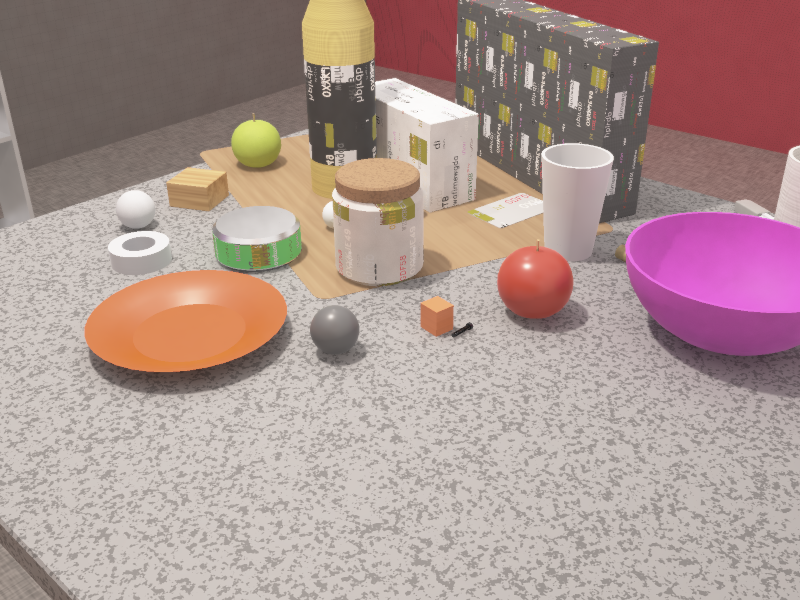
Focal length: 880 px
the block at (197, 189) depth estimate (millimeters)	952
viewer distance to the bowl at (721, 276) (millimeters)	786
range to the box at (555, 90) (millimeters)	928
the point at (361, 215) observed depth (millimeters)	772
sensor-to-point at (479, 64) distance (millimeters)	1050
